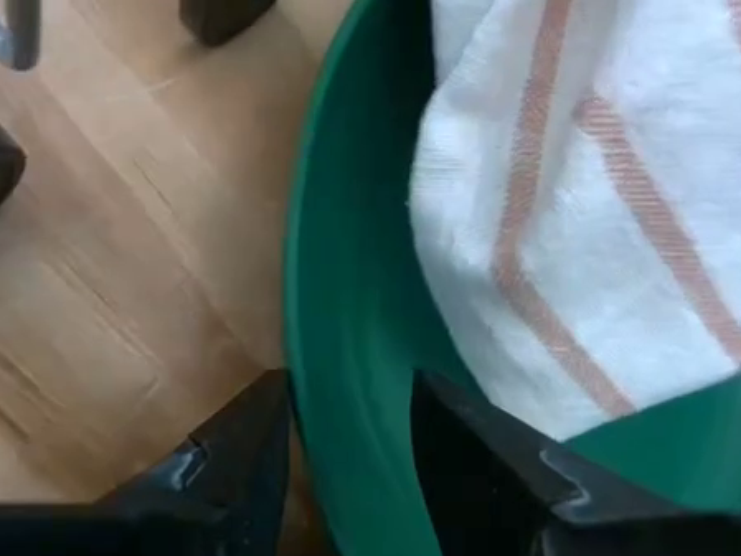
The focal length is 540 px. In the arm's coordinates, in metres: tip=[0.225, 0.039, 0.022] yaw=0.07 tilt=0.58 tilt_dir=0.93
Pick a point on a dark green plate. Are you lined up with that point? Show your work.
Dark green plate: pixel (726, 447)
Where the gripper would land: (336, 385)
Offset right in the picture ≈ 0.150 m
Offset up in the picture ≈ -0.028 m
Picture right, in the arm's axes = (cos(yaw), sin(yaw)) = (cos(0.07), sin(0.07)) = (0.998, 0.070)
Picture up, in the arm's axes = (-sin(yaw), cos(yaw)) = (-0.070, 0.998)
Move = offset right * picture right + offset up * picture up = 0.150 * (0.998, 0.070) + (-0.028) * (-0.070, 0.998) = (0.152, -0.017) m
New position = tip + move = (0.225, 0.039) + (0.152, -0.017) = (0.377, 0.022) m
Distance to move = sqrt(0.152^2 + (-0.017)^2) = 0.153 m
Lined up (within 0.02 m)? 0.153 >= 0.02, so no
